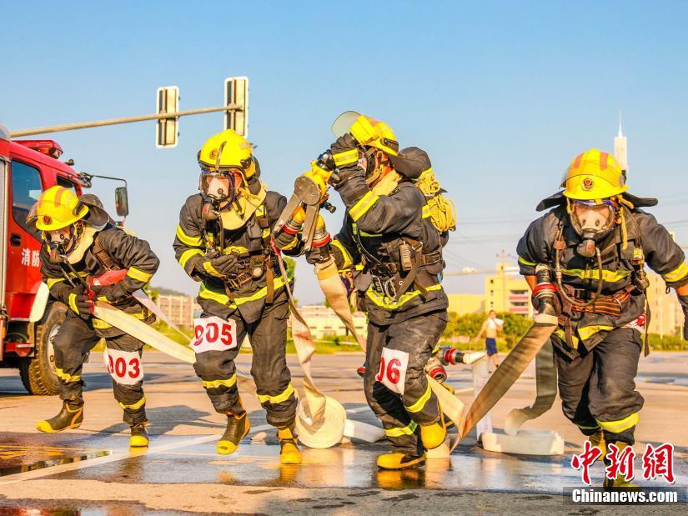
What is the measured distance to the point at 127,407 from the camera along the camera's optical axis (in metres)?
7.24

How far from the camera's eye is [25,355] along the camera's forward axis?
1187cm

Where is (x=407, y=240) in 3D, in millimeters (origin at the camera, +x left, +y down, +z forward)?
(-410, -113, 6344)

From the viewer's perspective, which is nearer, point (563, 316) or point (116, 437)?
point (563, 316)

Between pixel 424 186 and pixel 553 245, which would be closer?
pixel 553 245

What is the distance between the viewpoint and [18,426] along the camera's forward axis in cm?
862

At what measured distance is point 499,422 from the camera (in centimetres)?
974

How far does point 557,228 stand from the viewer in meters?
5.88

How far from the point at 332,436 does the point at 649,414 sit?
17.4 ft

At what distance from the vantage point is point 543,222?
19.5 ft

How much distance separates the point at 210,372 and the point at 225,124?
13688 millimetres

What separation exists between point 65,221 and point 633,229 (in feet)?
13.7

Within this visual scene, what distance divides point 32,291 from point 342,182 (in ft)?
24.2

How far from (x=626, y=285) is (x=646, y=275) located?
0.49ft

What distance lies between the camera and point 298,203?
246 inches

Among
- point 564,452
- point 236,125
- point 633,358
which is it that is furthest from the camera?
point 236,125

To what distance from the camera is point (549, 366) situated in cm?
662

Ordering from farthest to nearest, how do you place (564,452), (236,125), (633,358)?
(236,125) → (564,452) → (633,358)

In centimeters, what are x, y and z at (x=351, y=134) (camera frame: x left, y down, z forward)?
(-5, -79, 628)

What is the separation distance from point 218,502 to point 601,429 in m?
2.40

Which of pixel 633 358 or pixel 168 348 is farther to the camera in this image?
pixel 168 348

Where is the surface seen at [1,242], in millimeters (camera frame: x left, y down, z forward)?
(4126, -181, 11706)

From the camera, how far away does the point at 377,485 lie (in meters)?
5.60
